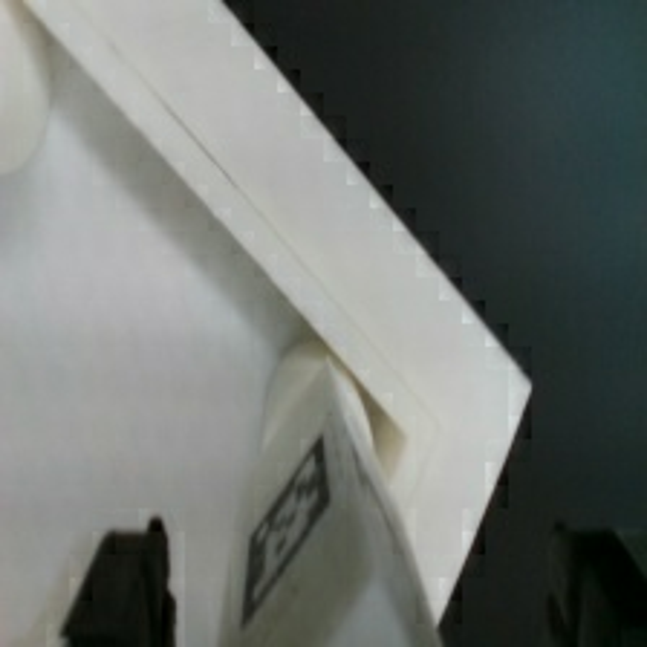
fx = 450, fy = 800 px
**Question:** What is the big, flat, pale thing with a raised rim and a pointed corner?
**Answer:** It looks like a white panel or tray, possibly an upturned tabletop.

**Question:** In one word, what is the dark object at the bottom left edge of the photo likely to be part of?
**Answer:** Gripper

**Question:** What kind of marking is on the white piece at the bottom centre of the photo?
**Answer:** It has a black-and-white square code with a dark border.

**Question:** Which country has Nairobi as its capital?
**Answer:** Kenya

**Question:** From the leg seen at (298, 527), how far is the spot at (472, 417), in mm?
**Answer:** Estimated: 66 mm.

